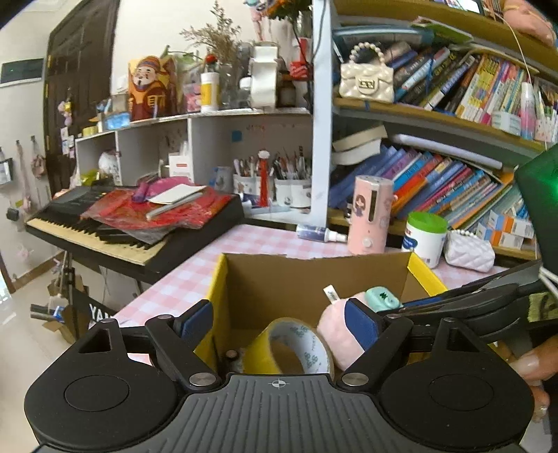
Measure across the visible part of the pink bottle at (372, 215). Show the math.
Physical size ≈ 7.9 cm
Edge pixels: (351, 213), (389, 218)
Apparent size = √((389 - 351)² + (218 - 213)²) = 38 px
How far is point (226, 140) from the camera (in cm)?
90.1
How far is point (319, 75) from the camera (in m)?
0.48
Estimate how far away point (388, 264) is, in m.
0.30
